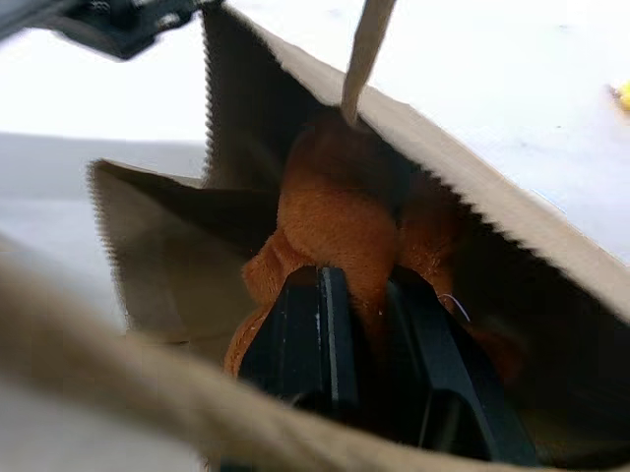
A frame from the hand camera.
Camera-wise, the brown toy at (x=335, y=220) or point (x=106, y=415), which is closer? the brown toy at (x=335, y=220)
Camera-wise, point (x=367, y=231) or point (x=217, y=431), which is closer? point (x=217, y=431)
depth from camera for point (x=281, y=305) 7.1 centimetres
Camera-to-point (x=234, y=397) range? 6.6 centimetres
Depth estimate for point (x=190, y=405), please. 7.9 centimetres
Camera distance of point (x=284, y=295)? 7.3 centimetres
